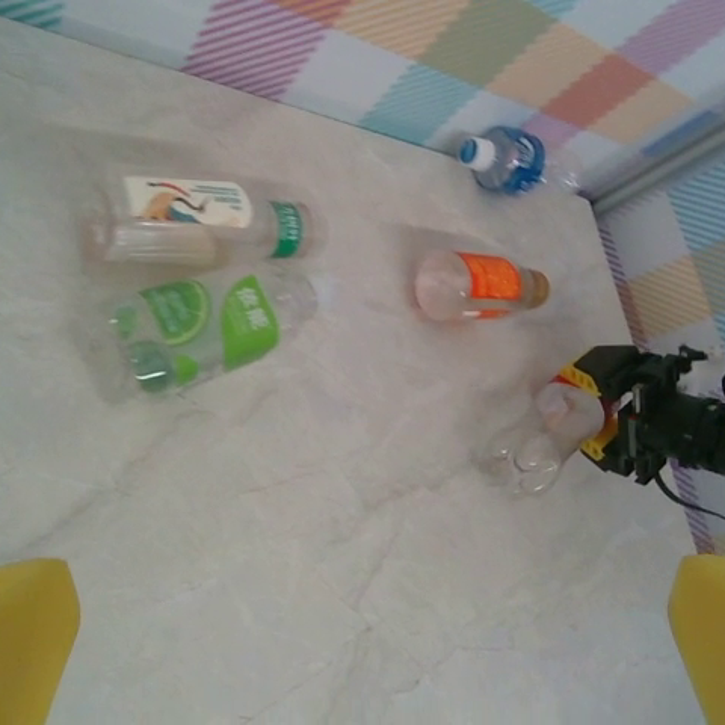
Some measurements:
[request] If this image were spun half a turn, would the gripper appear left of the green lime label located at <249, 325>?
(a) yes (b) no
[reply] (a) yes
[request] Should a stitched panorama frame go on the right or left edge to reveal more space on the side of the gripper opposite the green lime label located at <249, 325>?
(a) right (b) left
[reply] (a) right
